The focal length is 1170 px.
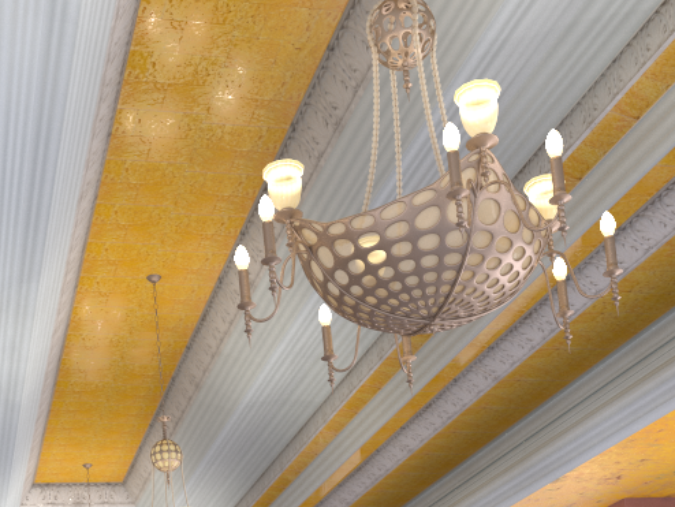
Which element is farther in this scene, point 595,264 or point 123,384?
point 123,384

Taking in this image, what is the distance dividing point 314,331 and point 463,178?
4326 millimetres

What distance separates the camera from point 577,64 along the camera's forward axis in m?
5.19

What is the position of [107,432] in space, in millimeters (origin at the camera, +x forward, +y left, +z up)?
(10280, 2006, -1479)

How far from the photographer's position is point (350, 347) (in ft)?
24.7

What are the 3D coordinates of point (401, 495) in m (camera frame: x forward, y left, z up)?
(8.80, -0.50, -1.74)

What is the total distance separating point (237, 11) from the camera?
5.63 meters

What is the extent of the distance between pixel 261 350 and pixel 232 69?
2.36m

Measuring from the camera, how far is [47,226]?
600 centimetres

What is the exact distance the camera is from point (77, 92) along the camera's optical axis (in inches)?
207

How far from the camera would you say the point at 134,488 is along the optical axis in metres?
11.5

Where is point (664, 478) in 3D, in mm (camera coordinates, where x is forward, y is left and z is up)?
(6891, -1896, -1264)

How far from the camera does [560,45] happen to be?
519cm

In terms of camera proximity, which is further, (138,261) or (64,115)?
(138,261)

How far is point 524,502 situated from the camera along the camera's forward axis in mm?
7064

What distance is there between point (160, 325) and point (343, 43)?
3178 millimetres

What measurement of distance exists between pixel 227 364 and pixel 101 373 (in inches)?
49.0

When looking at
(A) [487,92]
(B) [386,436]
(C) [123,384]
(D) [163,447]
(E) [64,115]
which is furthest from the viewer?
(C) [123,384]

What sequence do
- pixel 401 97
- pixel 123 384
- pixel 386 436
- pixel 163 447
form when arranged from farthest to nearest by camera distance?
pixel 123 384 → pixel 386 436 → pixel 163 447 → pixel 401 97

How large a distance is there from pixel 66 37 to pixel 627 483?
399 centimetres

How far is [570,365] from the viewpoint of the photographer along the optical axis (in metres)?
6.66

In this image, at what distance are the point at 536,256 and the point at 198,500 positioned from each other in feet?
25.5

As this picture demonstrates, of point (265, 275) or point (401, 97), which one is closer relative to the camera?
point (401, 97)
